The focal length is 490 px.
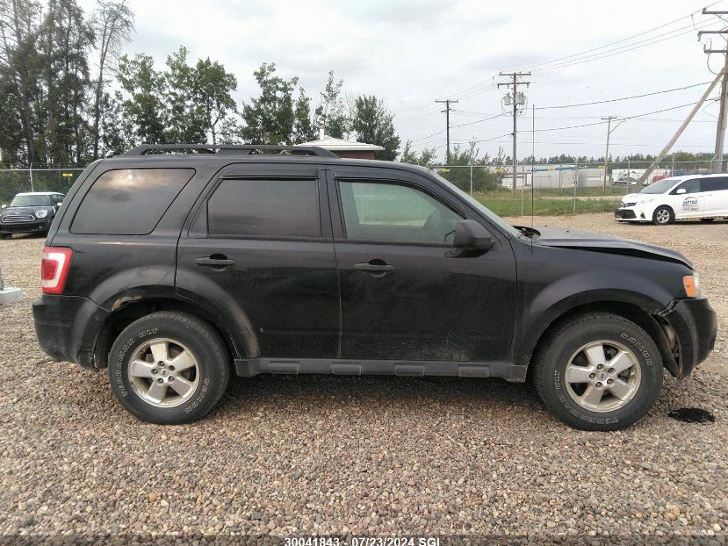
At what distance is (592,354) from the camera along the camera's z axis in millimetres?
3242

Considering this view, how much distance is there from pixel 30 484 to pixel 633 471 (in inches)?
136

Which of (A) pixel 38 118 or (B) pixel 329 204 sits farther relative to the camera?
(A) pixel 38 118

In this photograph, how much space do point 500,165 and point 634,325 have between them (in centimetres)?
1944

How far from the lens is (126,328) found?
133 inches

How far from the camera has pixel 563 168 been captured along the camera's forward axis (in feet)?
74.2

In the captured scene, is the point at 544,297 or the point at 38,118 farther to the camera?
the point at 38,118

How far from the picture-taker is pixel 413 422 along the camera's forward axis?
3.47 metres

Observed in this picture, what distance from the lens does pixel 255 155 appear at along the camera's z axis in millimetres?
3614

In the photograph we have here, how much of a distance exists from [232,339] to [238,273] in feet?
1.51

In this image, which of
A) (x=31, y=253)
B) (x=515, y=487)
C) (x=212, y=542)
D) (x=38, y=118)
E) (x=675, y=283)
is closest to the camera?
(x=212, y=542)

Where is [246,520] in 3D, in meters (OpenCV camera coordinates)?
(-0.59, 1.25, 2.48)

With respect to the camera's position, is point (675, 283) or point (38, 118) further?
point (38, 118)

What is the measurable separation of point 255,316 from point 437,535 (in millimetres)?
1742

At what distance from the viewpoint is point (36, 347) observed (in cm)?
500

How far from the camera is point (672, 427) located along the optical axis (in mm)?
3380

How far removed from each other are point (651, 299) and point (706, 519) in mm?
1300

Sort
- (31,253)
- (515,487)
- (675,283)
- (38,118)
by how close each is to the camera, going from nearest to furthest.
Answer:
(515,487)
(675,283)
(31,253)
(38,118)

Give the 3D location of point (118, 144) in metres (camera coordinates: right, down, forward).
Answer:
(-18.40, -9.63, 36.83)

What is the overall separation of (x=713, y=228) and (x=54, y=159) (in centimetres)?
3845

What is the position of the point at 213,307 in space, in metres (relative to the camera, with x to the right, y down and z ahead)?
(-1.01, 0.23, 3.30)

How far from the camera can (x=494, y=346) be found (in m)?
3.31

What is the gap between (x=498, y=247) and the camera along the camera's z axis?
328cm
